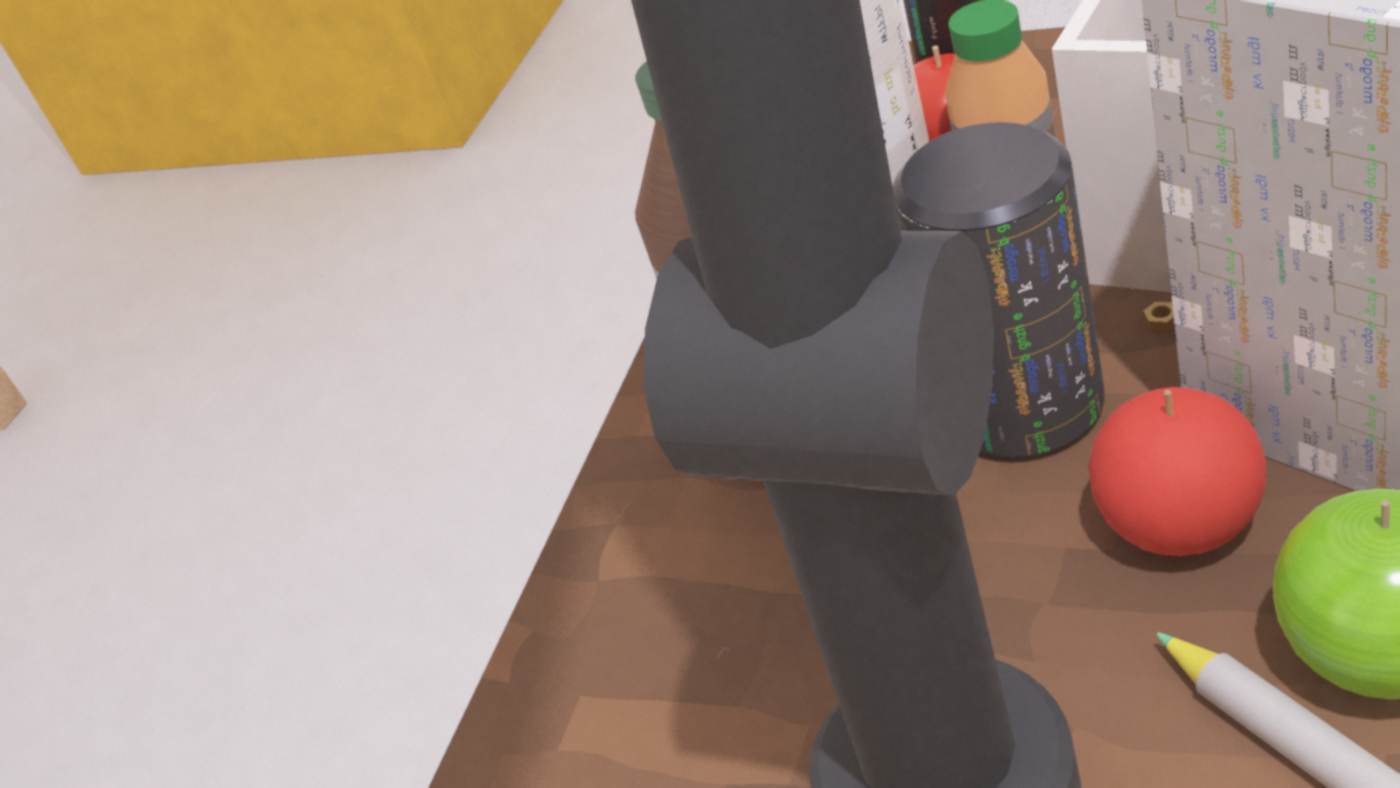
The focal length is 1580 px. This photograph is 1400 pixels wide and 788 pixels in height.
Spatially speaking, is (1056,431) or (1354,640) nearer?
(1354,640)

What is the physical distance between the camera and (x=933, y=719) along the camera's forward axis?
45.3 centimetres

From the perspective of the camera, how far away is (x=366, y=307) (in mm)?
2068

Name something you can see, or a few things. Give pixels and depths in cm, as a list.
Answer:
- can [1025,272]: 57.3 cm

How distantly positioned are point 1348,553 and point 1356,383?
0.084m

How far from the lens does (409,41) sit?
7.275 ft

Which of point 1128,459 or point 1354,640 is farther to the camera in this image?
point 1128,459

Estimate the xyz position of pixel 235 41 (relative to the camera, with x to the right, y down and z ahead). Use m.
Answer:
(-0.679, -0.516, 2.311)

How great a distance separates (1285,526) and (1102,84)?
189mm

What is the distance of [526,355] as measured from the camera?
1.891 m

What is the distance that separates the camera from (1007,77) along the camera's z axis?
0.686m

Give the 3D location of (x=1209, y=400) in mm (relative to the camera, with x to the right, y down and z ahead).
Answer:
(180, 2, 558)

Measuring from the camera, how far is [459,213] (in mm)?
2187

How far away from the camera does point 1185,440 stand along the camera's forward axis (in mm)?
544

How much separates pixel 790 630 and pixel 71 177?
2.332 m

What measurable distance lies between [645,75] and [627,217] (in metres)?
1.497

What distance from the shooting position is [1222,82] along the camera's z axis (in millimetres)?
504

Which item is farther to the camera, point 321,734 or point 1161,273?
point 321,734
